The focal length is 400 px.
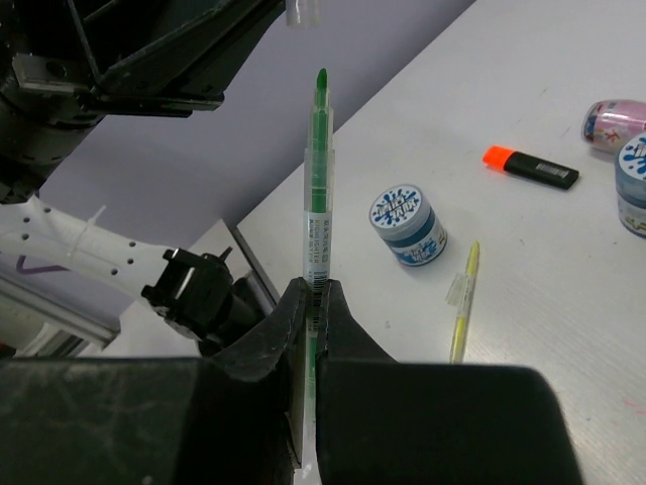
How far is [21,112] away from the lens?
0.189m

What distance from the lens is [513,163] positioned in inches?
17.25

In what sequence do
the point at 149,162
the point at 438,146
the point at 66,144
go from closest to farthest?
the point at 66,144 → the point at 438,146 → the point at 149,162

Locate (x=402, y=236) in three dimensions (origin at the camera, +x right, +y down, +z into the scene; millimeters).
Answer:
(72, -3, 409)

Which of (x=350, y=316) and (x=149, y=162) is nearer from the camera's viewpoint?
(x=350, y=316)

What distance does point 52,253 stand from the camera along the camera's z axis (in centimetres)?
41.7

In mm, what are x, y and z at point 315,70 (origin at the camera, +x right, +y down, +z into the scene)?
(-30, -305, 711)

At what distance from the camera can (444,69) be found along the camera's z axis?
0.653 meters

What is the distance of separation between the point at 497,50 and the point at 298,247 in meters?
0.430

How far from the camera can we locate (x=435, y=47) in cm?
71.0

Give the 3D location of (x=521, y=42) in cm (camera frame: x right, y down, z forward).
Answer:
(28.2, -29.3, 58.4)

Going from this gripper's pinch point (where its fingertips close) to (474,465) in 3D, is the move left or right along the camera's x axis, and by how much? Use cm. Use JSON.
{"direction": "right", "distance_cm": 1.6}

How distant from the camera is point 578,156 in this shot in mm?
416

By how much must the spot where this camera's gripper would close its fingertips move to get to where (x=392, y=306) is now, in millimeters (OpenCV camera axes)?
(72, 54, 283)

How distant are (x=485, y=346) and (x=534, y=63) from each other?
413 millimetres

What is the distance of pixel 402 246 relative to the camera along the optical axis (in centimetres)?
42.0

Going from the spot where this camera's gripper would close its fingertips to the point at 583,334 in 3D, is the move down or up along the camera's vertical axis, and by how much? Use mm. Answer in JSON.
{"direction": "down", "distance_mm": 57}

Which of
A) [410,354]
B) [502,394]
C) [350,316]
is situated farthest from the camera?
[410,354]

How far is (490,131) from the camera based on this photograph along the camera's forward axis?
1.673 feet

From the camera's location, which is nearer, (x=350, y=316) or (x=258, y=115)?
(x=350, y=316)

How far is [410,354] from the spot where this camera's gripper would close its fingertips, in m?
0.270

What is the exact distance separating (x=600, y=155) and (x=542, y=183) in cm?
6.1

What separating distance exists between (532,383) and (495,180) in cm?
46.6

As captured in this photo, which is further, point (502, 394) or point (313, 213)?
point (313, 213)

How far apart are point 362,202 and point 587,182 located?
27.3 centimetres

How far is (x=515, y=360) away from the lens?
33.2cm

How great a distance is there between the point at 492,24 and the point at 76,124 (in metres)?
0.675
